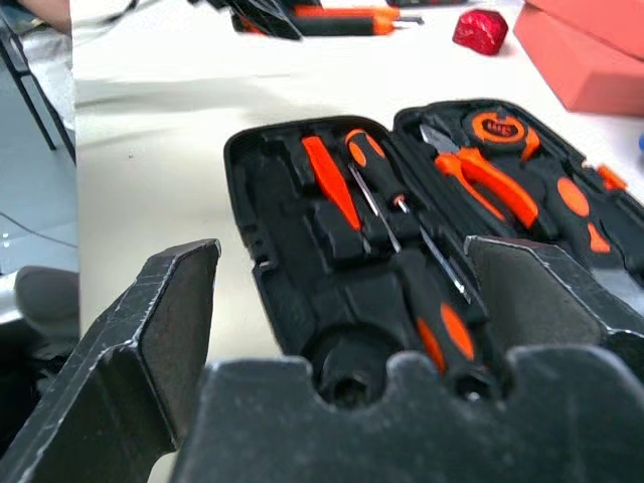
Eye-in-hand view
Query: What is the depth value of point (449, 243) (metres)? Roughly is fine.
Result: Approximately 0.27 metres.
Query: Tell me the distance between the camera and point (597, 192). (Unit: metres) Roughly is fine.
Result: I'd estimate 0.30 metres.
Query: Is point (102, 434) less than 0.09 metres from the camera? Return a boolean.
Result: True
Query: distance camera point (146, 206)
(Unit: metres) Roughly is fine.
Result: Estimated at 0.29 metres.
